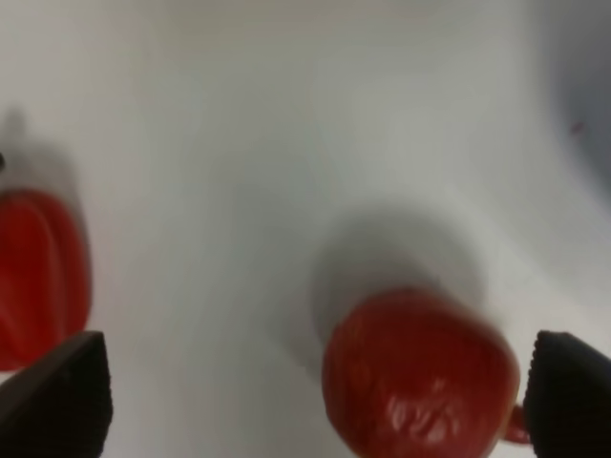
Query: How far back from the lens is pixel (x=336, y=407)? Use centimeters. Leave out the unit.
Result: 23.0
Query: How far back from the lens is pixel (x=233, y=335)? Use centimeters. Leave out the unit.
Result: 27.6
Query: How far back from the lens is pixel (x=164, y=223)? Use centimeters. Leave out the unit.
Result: 27.4
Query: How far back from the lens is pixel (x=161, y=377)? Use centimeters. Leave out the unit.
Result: 28.3
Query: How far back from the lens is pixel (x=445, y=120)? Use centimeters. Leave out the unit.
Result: 25.3
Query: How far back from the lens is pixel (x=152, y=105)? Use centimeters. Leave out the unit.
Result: 26.8
